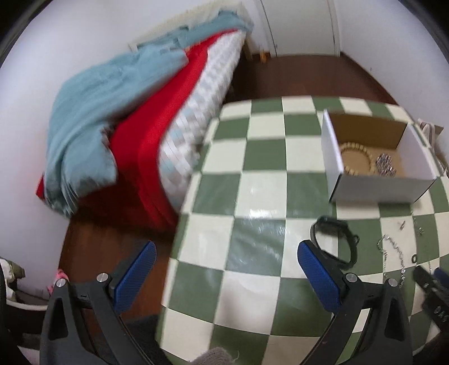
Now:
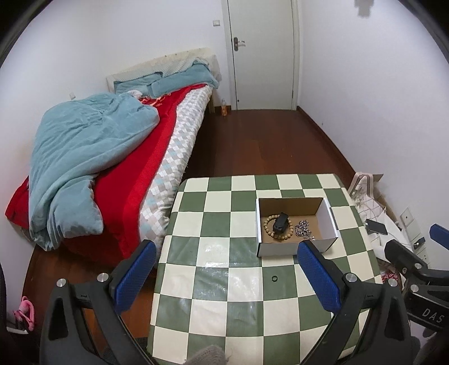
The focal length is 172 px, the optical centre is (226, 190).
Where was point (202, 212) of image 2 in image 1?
[245, 141]
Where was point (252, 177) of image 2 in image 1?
[310, 98]
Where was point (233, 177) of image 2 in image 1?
[284, 99]
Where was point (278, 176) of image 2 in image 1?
[341, 99]
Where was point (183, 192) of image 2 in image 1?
[218, 121]
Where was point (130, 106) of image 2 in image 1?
[152, 53]
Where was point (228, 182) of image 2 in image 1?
[278, 104]
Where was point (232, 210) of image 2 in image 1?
[287, 136]
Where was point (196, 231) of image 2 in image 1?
[237, 165]
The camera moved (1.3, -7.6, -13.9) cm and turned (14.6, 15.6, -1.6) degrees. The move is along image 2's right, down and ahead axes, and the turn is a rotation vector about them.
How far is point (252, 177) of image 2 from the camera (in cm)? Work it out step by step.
Same point in image 1: (310, 98)
Lens distortion: too large to triangulate
Depth ≈ 57.0 cm
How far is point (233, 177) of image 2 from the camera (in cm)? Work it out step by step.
Same point in image 1: (284, 99)
Lens distortion: too large to triangulate
Depth ≈ 57.5 cm
